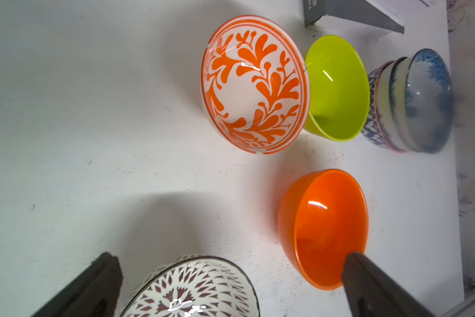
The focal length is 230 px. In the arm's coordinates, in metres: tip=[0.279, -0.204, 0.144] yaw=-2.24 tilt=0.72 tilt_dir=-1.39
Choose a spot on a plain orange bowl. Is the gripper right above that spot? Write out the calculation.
Plain orange bowl: at (322, 220)
Spot straight below the gripper: (158, 198)
Offset right in the picture ~ 0.189 m
Offset up in the picture ~ -0.043 m
Picture right, in the arm's axes = (cos(yaw), sin(yaw)) = (cos(-2.24), sin(-2.24)) = (-0.620, -0.784)
Picture up, in the arm's axes = (-sin(yaw), cos(yaw)) = (0.784, -0.620)
Move = offset right * picture right + offset up * picture up = 0.189 * (-0.620, -0.784) + (-0.043) * (0.784, -0.620) = (-0.151, -0.122) m
New position = tip + move = (0.279, -0.204) + (-0.151, -0.122) = (0.128, -0.326) m
Distance to move = sqrt((-0.151)**2 + (-0.122)**2) = 0.194 m
Lined up (within 0.02 m)? 0.194 >= 0.02, so no
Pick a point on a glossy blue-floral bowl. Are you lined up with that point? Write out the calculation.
Glossy blue-floral bowl: at (421, 88)
Spot straight below the gripper: (158, 198)
Offset right in the picture ~ 0.335 m
Offset up in the picture ~ 0.115 m
Picture right, in the arm's axes = (cos(yaw), sin(yaw)) = (cos(-2.24), sin(-2.24)) = (-0.620, -0.784)
Picture up, in the arm's axes = (-sin(yaw), cos(yaw)) = (0.784, -0.620)
Move = offset right * picture right + offset up * picture up = 0.335 * (-0.620, -0.784) + 0.115 * (0.784, -0.620) = (-0.118, -0.334) m
New position = tip + move = (0.279, -0.204) + (-0.118, -0.334) = (0.161, -0.538) m
Distance to move = sqrt((-0.118)**2 + (-0.334)**2) = 0.354 m
Lined up (within 0.02 m)? 0.354 >= 0.02, so no
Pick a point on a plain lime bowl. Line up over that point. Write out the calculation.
Plain lime bowl: at (335, 68)
Spot straight below the gripper: (158, 198)
Offset right in the picture ~ 0.210 m
Offset up in the picture ~ 0.133 m
Picture right, in the arm's axes = (cos(yaw), sin(yaw)) = (cos(-2.24), sin(-2.24)) = (-0.620, -0.784)
Picture up, in the arm's axes = (-sin(yaw), cos(yaw)) = (0.784, -0.620)
Move = offset right * picture right + offset up * picture up = 0.210 * (-0.620, -0.784) + 0.133 * (0.784, -0.620) = (-0.026, -0.247) m
New position = tip + move = (0.279, -0.204) + (-0.026, -0.247) = (0.253, -0.451) m
Distance to move = sqrt((-0.026)**2 + (-0.247)**2) = 0.248 m
Lined up to begin with (within 0.02 m)? 0.248 >= 0.02, so no
